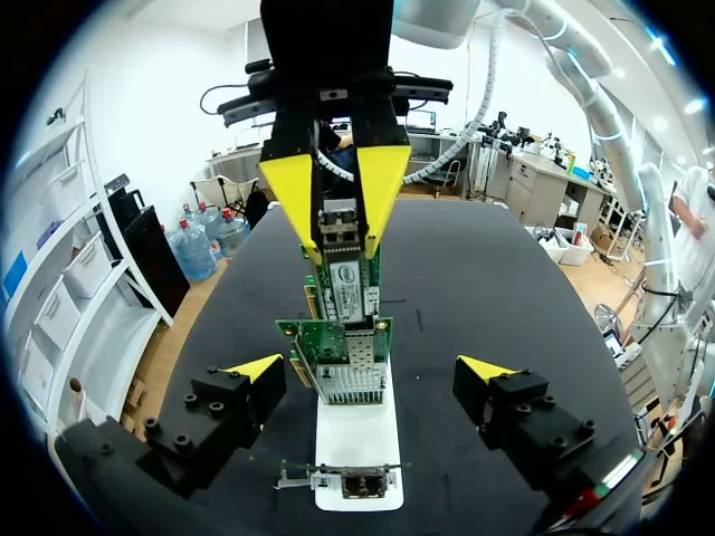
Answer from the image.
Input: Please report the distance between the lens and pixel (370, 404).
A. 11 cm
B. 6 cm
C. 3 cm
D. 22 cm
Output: D
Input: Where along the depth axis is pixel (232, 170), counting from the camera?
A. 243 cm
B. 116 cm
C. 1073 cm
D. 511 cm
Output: A
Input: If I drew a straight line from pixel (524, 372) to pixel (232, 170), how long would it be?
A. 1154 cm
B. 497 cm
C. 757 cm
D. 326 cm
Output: D
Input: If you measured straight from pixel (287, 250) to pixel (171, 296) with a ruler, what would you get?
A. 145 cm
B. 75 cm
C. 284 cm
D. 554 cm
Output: A
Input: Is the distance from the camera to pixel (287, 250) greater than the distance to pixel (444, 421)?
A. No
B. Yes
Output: B
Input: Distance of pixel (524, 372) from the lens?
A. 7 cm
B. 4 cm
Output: A
